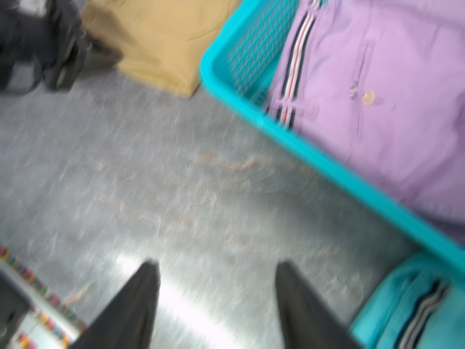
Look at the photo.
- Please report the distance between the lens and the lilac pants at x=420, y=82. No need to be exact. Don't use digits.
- Two hundred forty-six millimetres.
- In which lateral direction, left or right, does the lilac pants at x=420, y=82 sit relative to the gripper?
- Right.
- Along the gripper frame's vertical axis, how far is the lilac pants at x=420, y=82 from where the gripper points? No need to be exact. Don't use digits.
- Up by forty-eight millimetres.
